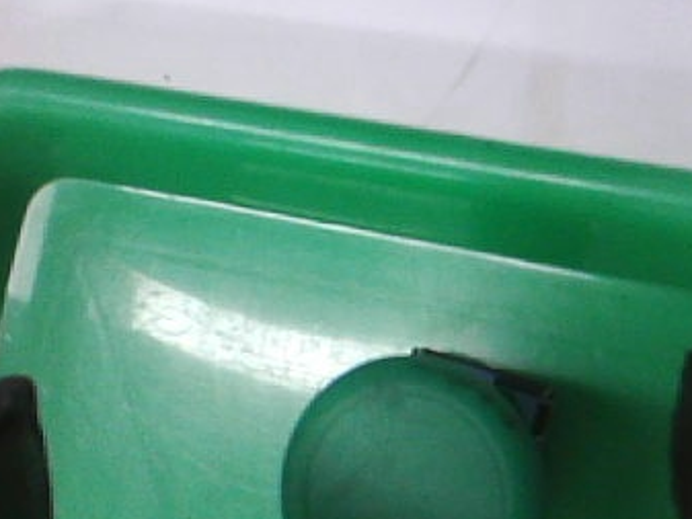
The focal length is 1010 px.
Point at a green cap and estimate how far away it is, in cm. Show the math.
Location: (417, 493)
Endpoints: (283, 487), (543, 499)
Size in the image = √((543 - 283)² + (499 - 487)²) = 260 px
Real size ≈ 3.8 cm
Distance = focal length · real size / size in the image = 1010 · 3.8 / 260 = 14.8 cm
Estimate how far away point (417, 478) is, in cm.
14.5
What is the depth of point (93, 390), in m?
0.240
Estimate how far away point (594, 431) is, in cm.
21.4
